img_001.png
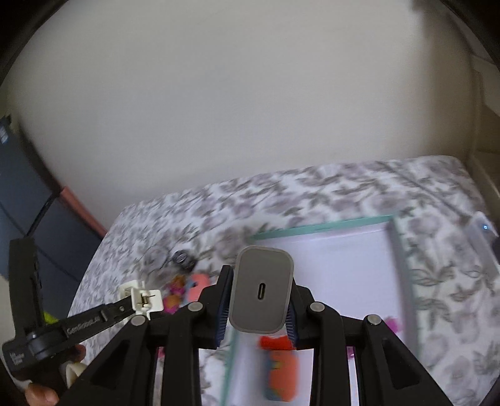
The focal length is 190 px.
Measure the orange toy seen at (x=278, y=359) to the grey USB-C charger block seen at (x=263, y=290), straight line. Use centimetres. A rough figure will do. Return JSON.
{"estimate_cm": 16}
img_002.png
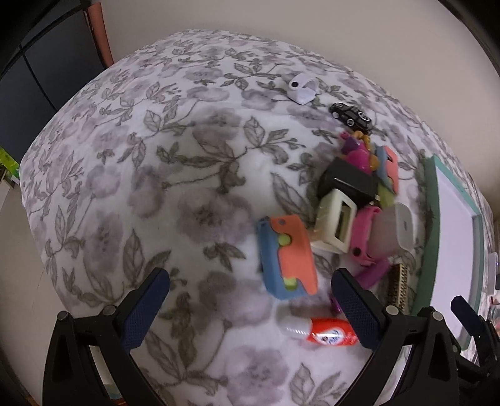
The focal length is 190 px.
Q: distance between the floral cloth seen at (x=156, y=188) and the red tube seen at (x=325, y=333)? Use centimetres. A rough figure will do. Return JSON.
{"estimate_cm": 21}
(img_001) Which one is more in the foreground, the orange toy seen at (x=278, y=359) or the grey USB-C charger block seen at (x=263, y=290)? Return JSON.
{"estimate": "grey USB-C charger block"}
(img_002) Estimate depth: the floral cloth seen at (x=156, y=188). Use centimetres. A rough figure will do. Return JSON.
{"estimate_cm": 19}
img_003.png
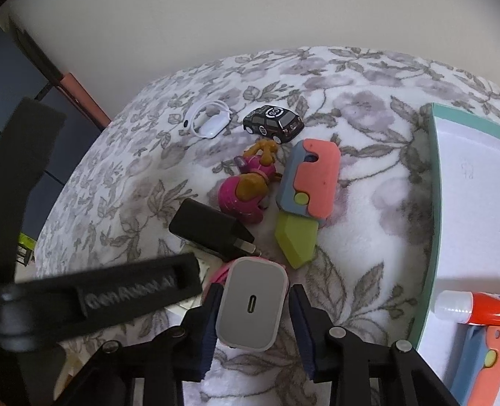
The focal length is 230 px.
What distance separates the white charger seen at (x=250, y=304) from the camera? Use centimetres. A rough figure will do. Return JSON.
{"estimate_cm": 10}
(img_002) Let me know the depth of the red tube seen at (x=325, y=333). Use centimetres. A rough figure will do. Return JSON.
{"estimate_cm": 13}
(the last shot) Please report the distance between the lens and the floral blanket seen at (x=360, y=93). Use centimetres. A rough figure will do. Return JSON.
{"estimate_cm": 22}
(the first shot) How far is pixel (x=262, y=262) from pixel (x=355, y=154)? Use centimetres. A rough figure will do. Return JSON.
{"estimate_cm": 40}
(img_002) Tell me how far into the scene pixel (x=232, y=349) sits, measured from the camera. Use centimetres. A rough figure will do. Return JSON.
{"estimate_cm": 14}
